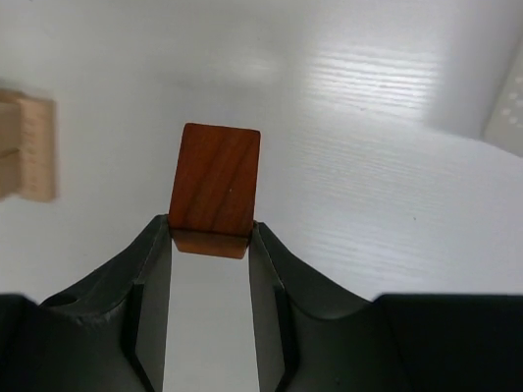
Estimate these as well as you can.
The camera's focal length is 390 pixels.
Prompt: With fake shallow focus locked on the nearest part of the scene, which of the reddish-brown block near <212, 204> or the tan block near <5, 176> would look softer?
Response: The tan block

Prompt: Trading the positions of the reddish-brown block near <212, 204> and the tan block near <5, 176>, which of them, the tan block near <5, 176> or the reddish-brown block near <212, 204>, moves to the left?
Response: The reddish-brown block

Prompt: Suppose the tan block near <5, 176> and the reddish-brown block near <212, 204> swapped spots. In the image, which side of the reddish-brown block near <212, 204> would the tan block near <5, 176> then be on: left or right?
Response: Right

